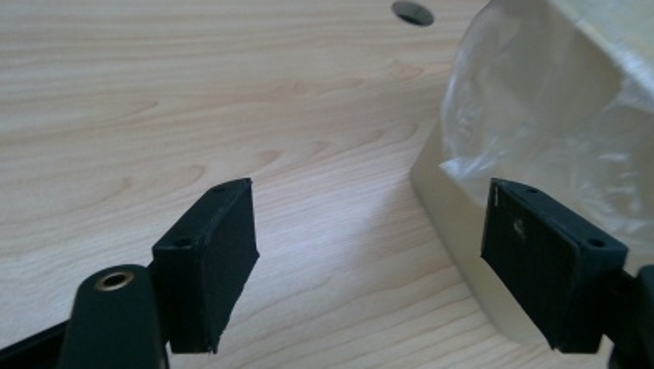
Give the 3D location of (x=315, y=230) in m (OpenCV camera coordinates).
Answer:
(-0.007, 0.028, 0.223)

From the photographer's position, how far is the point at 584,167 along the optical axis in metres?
0.12

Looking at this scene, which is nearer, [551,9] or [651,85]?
[651,85]

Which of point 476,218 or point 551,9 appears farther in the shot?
point 476,218

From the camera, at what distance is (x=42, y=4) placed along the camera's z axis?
28.5 cm

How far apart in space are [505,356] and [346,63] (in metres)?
0.25

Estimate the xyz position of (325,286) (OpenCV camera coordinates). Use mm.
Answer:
(-1, 58, 204)

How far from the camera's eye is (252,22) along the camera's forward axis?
326 millimetres

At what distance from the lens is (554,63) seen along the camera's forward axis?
13.2cm

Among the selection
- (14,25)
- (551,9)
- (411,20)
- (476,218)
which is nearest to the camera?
(551,9)

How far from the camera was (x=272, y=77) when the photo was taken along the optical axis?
290mm

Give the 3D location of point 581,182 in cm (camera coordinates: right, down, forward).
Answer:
(9.1, -0.1, 12.6)

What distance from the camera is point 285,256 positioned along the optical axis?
0.21 metres

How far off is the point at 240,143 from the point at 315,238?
85mm

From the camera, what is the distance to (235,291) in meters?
0.09

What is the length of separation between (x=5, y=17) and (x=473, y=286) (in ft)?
1.24

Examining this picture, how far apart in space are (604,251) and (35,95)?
0.995ft

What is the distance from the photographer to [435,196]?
0.24 m

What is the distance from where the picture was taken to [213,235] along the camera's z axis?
0.07 metres

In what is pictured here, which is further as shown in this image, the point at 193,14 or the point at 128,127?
the point at 193,14

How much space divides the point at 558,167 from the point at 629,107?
2.9 centimetres

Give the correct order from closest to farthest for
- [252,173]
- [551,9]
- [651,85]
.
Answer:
[651,85] → [551,9] → [252,173]

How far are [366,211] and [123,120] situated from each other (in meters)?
0.17
